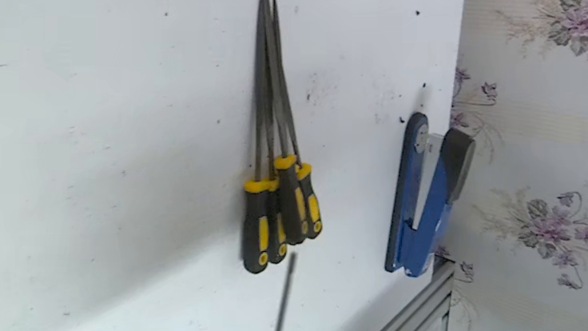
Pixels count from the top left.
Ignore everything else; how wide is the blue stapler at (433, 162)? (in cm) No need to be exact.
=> about 5 cm
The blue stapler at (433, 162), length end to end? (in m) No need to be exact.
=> about 0.14 m
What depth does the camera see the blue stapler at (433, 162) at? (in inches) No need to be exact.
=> about 21 in
